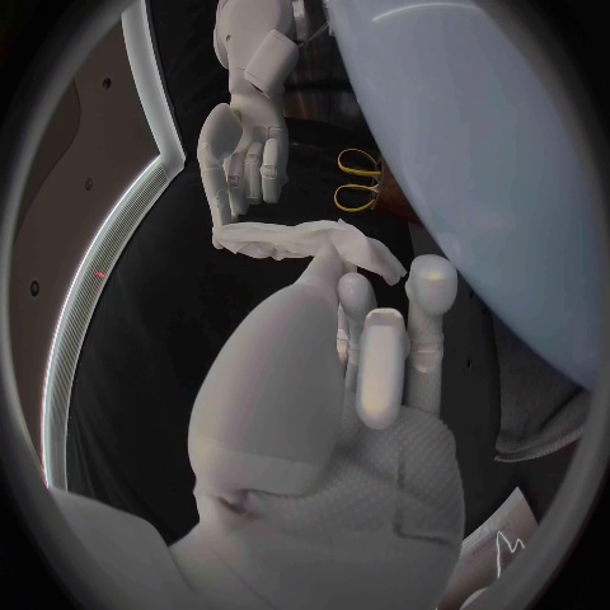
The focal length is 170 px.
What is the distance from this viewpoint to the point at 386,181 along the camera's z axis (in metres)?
0.215

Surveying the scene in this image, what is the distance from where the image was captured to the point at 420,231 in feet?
0.896

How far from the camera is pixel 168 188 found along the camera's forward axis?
33.76 inches

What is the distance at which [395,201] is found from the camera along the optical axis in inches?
9.01

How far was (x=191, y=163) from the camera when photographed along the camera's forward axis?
37.34 inches

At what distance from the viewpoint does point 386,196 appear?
0.228 meters

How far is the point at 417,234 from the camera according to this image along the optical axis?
281 millimetres
